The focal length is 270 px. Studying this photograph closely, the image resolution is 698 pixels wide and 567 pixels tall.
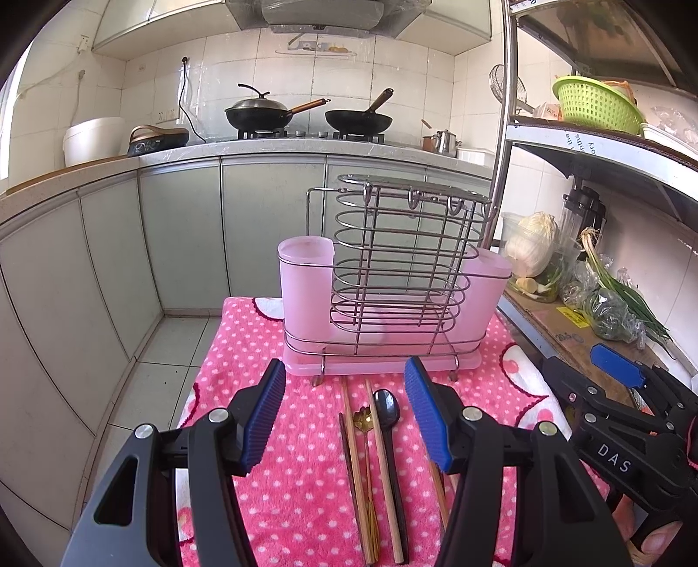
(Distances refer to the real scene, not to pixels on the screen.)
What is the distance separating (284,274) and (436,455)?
23.1cm

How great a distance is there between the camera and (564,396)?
115 millimetres

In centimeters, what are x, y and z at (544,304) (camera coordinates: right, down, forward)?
(45.5, 2.0, 49.7)

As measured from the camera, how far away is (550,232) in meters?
0.486

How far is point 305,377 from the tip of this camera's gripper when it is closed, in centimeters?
22.4

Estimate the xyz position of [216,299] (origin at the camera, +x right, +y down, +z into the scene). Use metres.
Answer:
(-0.585, 0.017, 1.108)

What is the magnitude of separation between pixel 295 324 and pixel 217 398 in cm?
13.6

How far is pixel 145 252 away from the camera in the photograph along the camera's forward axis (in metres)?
0.916

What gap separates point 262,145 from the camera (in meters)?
0.811

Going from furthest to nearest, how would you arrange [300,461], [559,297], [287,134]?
[287,134] → [559,297] → [300,461]

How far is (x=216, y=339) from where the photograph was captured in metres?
0.363

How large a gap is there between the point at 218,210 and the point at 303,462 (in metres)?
0.951

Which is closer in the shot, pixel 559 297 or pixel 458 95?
pixel 559 297

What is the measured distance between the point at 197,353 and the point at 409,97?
172.8 cm

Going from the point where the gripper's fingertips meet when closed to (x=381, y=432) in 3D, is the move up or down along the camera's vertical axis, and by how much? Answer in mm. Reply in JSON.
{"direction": "down", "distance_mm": 112}

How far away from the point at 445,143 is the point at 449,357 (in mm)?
1199

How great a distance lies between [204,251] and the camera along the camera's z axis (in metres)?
0.985

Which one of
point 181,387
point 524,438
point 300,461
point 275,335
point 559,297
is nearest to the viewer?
point 524,438

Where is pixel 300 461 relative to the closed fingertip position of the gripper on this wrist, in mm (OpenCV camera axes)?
(-46, 133, 102)

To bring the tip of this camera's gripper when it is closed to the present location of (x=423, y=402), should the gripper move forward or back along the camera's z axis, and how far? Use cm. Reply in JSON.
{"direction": "back", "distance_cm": 3.9}

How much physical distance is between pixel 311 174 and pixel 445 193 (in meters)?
0.804

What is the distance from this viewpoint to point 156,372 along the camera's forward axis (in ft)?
2.726

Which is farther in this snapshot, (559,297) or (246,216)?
(246,216)

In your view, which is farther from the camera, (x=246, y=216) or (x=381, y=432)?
(x=246, y=216)

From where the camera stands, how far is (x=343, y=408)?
11.77 inches

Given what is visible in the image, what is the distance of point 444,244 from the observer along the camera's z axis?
1.129 metres

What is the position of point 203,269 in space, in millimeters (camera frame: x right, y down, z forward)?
(-608, -112, 1022)
